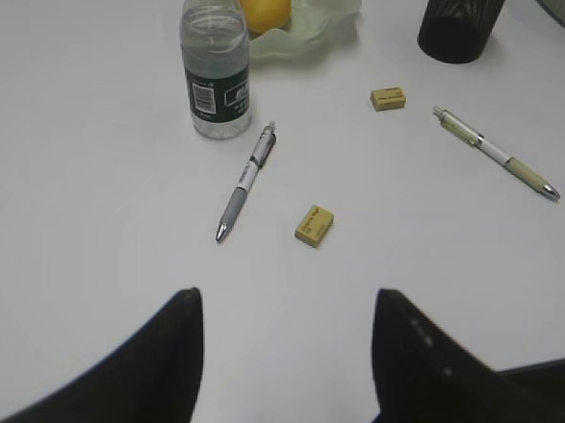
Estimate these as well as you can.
Question: Where along the depth axis is the spot at (294, 342), counting from the camera?
[A] 35.3 cm
[B] 53.6 cm
Answer: A

Question: From where this photo was taken, how far away is the spot at (58, 335)?
[A] 74.2 cm
[B] 35.1 cm
[C] 156.8 cm
Answer: B

Question: How much greater is the camera distance to the spot at (486, 164) than to the spot at (540, 343)?
[A] 10.2 cm
[B] 5.7 cm
Answer: A

Question: Give me the depth of the spot at (19, 225).
[A] 87.9 cm
[B] 27.5 cm
[C] 40.5 cm
[D] 59.6 cm
Answer: C

Question: I'd like the distance from the camera to the spot at (111, 273).
[A] 26.5 cm
[B] 38.1 cm
Answer: B

Question: Is the spot at (149, 215) out past 86 cm from the camera?
[A] No
[B] Yes
Answer: A

